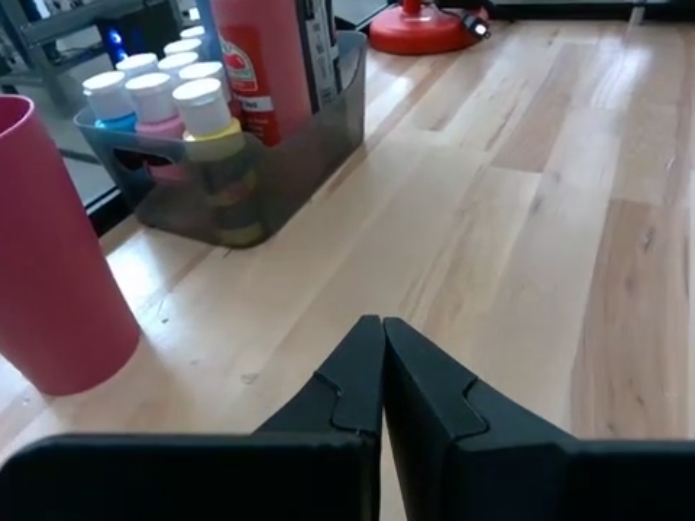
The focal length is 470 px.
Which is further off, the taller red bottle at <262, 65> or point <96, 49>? point <96, 49>
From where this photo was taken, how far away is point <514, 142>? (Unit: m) 0.376 metres
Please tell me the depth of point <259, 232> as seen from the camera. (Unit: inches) 12.1 inches
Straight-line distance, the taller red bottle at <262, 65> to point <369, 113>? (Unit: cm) 18.3 centimetres
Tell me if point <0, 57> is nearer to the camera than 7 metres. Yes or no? yes
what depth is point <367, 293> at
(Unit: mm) 266 millimetres
